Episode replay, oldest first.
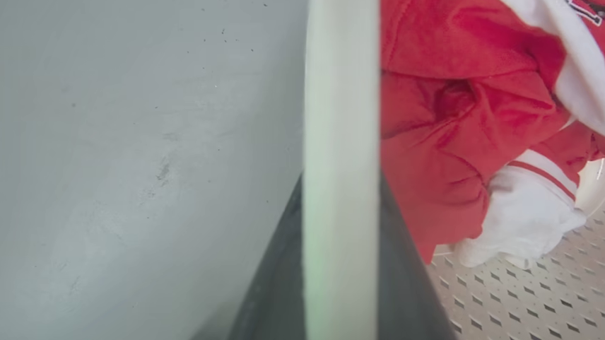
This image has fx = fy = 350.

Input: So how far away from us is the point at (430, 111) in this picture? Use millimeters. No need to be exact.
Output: ~167 millimetres
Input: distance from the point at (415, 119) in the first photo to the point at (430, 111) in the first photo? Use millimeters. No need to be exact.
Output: ~9 millimetres
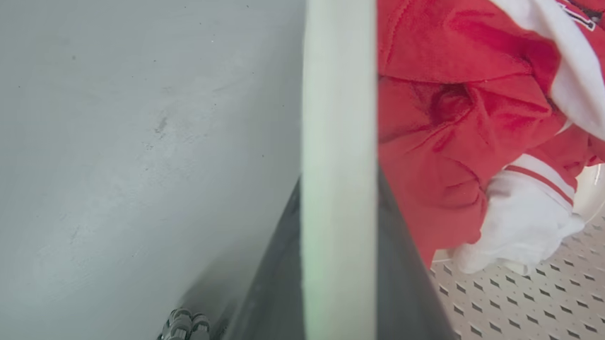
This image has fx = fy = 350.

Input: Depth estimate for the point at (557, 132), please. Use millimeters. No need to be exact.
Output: ~179 millimetres
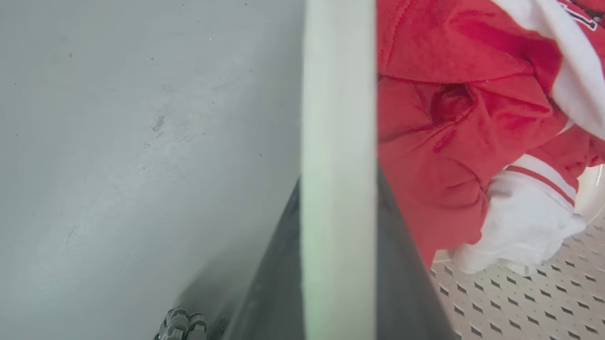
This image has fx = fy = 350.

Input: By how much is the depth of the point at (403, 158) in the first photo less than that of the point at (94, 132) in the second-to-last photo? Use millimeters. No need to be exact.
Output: 184 millimetres
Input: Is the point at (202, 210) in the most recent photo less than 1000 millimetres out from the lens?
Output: yes
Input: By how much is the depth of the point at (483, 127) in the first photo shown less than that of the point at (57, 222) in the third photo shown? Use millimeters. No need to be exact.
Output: 288 millimetres
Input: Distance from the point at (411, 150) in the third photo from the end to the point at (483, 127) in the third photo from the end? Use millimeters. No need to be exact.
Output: ~38 millimetres
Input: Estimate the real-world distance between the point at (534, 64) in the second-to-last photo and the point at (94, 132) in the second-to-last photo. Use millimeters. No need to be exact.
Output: ~369 millimetres
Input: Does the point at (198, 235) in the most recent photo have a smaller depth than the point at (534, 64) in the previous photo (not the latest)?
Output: no
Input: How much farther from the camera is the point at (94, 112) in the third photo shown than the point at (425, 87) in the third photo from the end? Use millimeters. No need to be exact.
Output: 258 millimetres
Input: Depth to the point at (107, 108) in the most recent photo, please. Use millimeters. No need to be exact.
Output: ~428 millimetres
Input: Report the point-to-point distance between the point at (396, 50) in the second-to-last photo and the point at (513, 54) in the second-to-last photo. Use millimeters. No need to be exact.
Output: ~63 millimetres
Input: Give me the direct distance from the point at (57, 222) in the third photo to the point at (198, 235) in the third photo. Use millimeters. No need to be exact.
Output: ~160 millimetres
